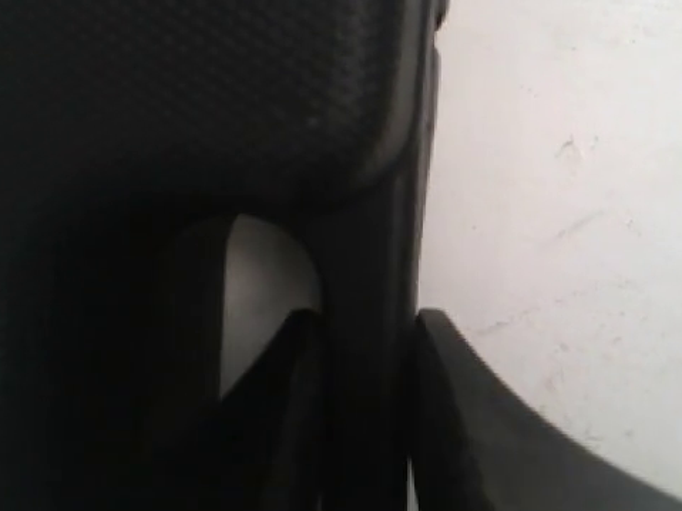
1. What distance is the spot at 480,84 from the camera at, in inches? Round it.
Approx. 5 in
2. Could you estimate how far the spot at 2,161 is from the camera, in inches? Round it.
Approx. 3 in
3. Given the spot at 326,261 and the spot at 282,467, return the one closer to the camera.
The spot at 282,467
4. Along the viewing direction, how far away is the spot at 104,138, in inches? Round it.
Approx. 3 in
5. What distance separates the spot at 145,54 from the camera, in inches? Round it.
Approx. 3 in
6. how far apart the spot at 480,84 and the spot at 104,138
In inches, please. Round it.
Approx. 3 in
